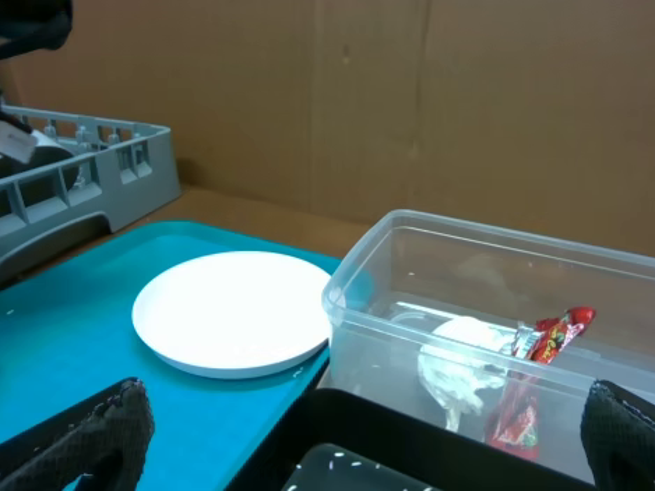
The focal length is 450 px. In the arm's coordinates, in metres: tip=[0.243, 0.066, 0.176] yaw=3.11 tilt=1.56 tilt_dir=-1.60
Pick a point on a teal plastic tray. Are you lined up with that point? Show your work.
Teal plastic tray: at (41, 345)
Spot straight below the gripper: below the image
Offset right in the image ≈ -0.254 m
Offset up in the image ≈ 0.226 m
Image right, in the arm's axes = (cos(yaw), sin(yaw)) = (cos(3.11), sin(3.11)) = (-1.000, 0.032)
Image up, in the arm's axes = (-sin(yaw), cos(yaw)) = (-0.032, -1.000)
Move = offset right · image right + offset up · image up = -0.254 · (-1.000, 0.032) + 0.226 · (-0.032, -1.000) = (0.247, -0.234) m
Goal = tip + move = (0.243, 0.066) + (0.247, -0.234) = (0.490, -0.168) m
Distance to move = √(0.247² + (-0.234)²) = 0.340 m
Lined up (within 0.02 m)? 0.340 ≥ 0.02, so no
